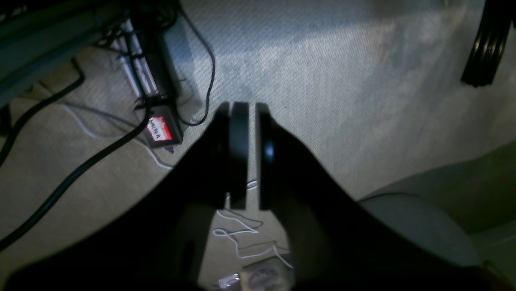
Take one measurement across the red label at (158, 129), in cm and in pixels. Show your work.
Real size ≈ 7.3 cm
Edge pixels: (153, 116), (163, 140)
Apparent size = sqrt((163 - 153)^2 + (140 - 116)^2) = 26 px
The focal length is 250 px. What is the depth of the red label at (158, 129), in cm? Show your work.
Distance = focal length * real size / apparent size = 250 * 7.3 / 26 = 70.2 cm
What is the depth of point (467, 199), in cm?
121.2
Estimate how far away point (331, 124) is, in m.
0.818
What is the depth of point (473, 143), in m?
0.970
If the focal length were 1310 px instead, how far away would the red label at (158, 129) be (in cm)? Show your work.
Distance = focal length * real size / apparent size = 1310 * 7.3 / 26 = 367.8 cm
